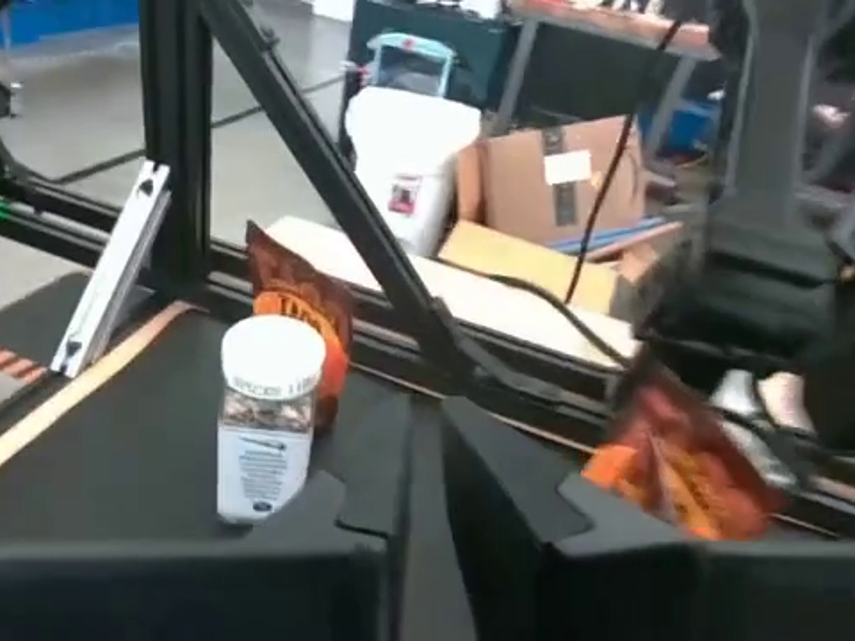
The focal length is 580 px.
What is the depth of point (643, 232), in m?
2.080
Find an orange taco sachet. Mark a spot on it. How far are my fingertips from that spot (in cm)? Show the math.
Where the fingertips would meet: pixel (425, 422), depth ≈ 10.9 cm
Orange taco sachet: pixel (674, 463), depth ≈ 24.7 cm
Ahead = object depth − fingertip depth = 24.7 − 10.9 = 13.8 cm
Right of the fingertips ≈ 12.1 cm
Down from the fingertips ≈ 4.2 cm
Straight-line distance = √(ahead² + right² + down²) = √(13.8² + 12.1² + 4.2²) = 18.8 cm
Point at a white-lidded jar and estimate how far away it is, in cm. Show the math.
Location: (273, 349)
Edges: (220, 417), (312, 421)
Apparent span = √((312 − 220)² + (421 − 417)²) = 92 px
Physical span ≈ 4.0 cm
Distance from the camera = focal length × physical span / apparent span = 580 × 4.0 / 92 = 25.2 cm
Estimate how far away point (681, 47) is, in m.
2.048
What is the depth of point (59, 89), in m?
3.362
